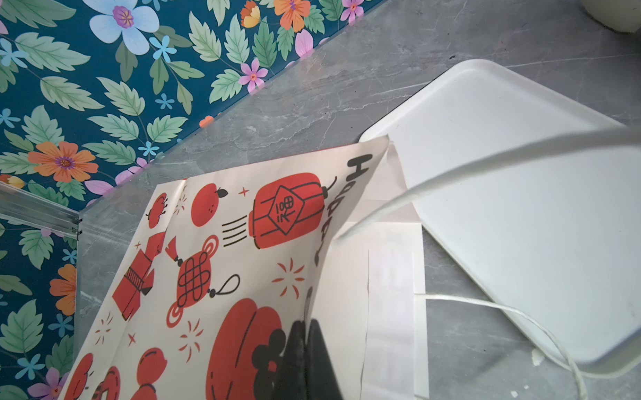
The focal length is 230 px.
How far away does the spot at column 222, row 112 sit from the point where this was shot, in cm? ~46.5 centimetres
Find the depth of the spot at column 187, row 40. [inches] ~14.9 inches
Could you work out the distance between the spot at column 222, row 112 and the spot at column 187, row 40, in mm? ~123 millimetres
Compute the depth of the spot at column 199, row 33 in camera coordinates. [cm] ~38.2 centimetres
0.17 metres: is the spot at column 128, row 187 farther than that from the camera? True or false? true
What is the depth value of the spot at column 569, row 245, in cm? ~23.3 centimetres
